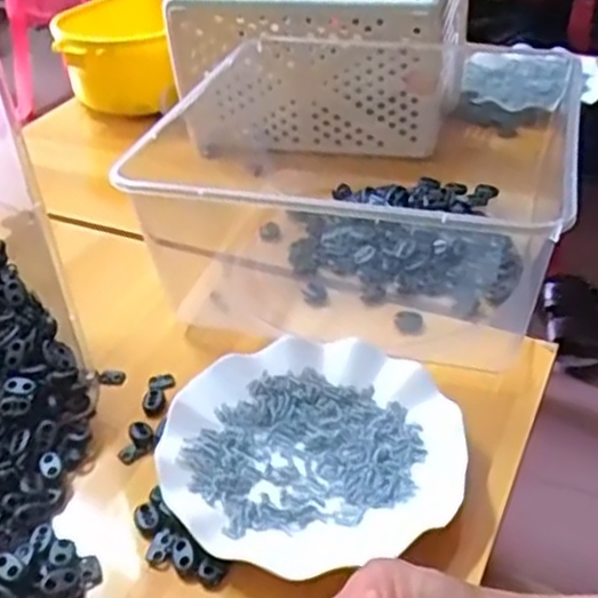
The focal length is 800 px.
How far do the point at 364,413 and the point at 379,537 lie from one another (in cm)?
9.9

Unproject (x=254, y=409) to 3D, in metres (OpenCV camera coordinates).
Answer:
(-0.030, 0.073, 0.533)

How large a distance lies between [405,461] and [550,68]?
61.9 centimetres

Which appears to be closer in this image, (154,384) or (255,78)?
(154,384)

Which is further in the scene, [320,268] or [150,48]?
[150,48]

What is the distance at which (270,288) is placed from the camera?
0.66m

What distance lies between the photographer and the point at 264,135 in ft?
2.81

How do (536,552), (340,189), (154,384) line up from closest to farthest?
(154,384) < (340,189) < (536,552)

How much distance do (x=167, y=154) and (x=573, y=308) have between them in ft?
2.52

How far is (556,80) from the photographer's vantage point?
0.90 metres

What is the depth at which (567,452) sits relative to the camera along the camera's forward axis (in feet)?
3.81

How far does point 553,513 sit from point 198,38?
2.551ft

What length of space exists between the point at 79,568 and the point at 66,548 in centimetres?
1.4

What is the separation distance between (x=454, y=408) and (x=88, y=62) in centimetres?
60.4

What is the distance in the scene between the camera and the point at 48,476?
1.627 feet

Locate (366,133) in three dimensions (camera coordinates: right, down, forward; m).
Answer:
(0.070, -0.172, 0.822)

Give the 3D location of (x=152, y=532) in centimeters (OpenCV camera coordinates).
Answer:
(-8.5, 13.5, 46.9)

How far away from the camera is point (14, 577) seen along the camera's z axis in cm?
43.9

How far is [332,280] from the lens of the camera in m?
0.66

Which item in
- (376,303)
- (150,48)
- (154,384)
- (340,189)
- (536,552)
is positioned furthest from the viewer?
(536,552)

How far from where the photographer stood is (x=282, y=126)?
0.84 metres

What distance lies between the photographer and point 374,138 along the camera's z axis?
2.706ft

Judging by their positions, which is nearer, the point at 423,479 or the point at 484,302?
the point at 423,479
